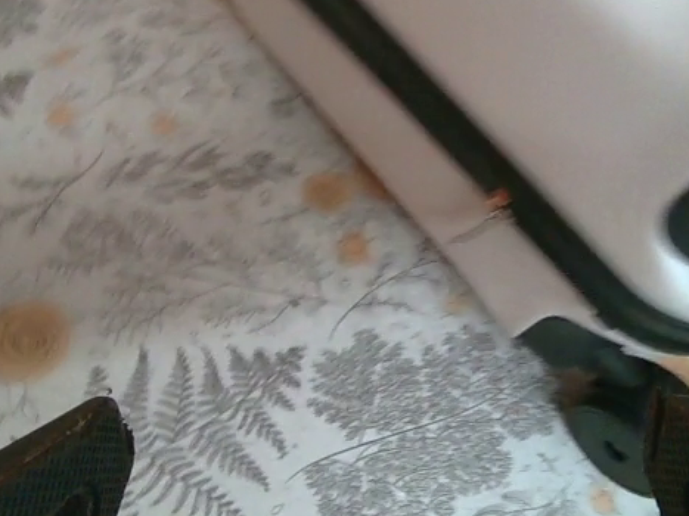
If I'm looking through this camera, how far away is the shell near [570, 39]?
Roughly 17.1 cm
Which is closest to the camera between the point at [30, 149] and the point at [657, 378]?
The point at [657, 378]
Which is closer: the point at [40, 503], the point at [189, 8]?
The point at [40, 503]
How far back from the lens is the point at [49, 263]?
Roughly 30.8 cm
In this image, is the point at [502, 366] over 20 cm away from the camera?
Yes
